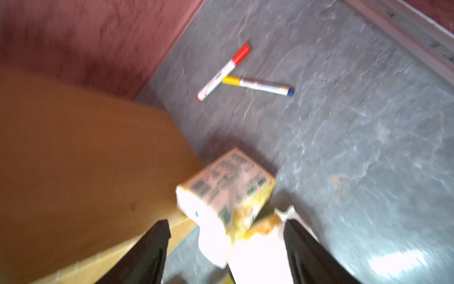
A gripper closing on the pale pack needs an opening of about 9.8 cm.
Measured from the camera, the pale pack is 21.0 cm away.
